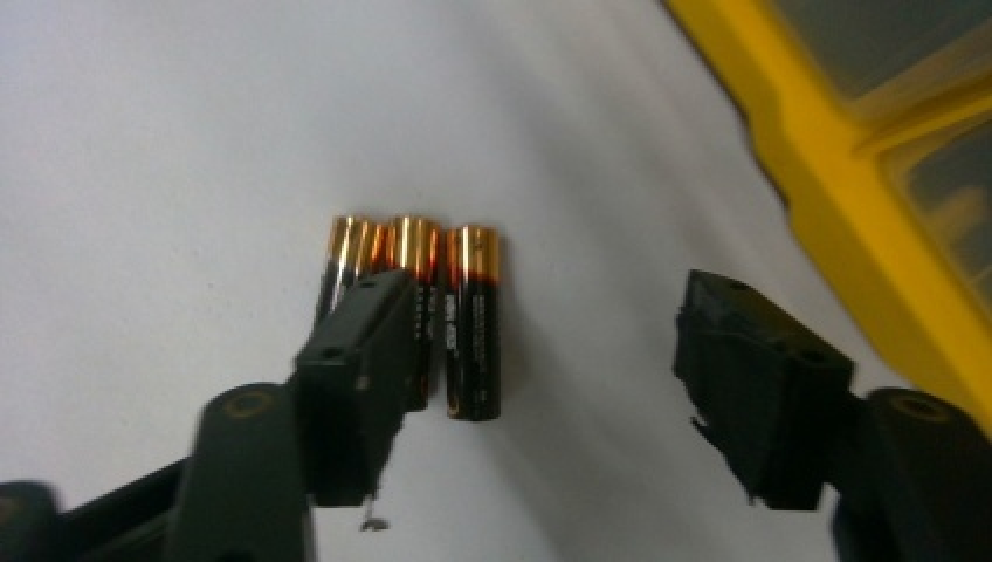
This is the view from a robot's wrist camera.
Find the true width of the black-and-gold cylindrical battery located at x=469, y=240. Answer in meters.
Maybe 0.013 m.
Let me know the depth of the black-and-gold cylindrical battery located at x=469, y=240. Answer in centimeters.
Estimated at 13.2 cm.
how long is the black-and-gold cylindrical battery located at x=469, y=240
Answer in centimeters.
It's about 5.0 cm long.
